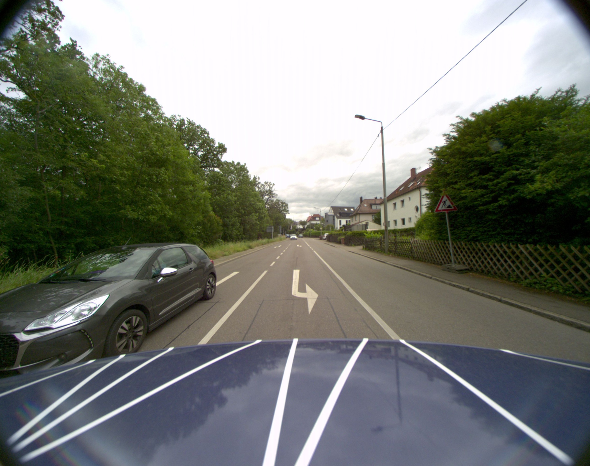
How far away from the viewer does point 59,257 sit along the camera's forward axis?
39.4 feet

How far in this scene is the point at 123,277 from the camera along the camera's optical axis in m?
4.38

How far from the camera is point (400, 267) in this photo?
920cm

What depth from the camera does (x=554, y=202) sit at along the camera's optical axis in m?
4.69

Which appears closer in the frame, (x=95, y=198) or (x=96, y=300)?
(x=96, y=300)

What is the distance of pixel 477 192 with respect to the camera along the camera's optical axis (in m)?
6.44

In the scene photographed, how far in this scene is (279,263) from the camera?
39.2ft

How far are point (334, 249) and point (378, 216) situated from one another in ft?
85.1

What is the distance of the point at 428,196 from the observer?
8937 mm

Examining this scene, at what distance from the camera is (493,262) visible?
6.16 meters

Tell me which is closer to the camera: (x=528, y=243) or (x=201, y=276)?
(x=201, y=276)

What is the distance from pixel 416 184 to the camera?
29.0 m

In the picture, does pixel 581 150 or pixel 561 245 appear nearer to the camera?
pixel 581 150

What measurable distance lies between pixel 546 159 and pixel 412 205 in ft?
86.7

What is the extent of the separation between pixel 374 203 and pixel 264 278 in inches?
2101

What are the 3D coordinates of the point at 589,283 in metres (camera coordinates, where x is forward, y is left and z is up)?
(4.14, -5.85, -0.96)

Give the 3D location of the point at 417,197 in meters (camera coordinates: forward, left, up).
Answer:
(27.81, -16.27, 5.08)

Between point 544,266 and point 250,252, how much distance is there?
17.4m

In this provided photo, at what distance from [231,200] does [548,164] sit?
29.3 meters

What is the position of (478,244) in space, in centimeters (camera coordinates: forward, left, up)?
(706, -623, -31)

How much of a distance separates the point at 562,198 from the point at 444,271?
4058 mm

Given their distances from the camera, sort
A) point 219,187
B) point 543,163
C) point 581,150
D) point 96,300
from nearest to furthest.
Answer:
point 96,300 → point 581,150 → point 543,163 → point 219,187

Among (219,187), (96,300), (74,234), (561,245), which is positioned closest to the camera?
(96,300)
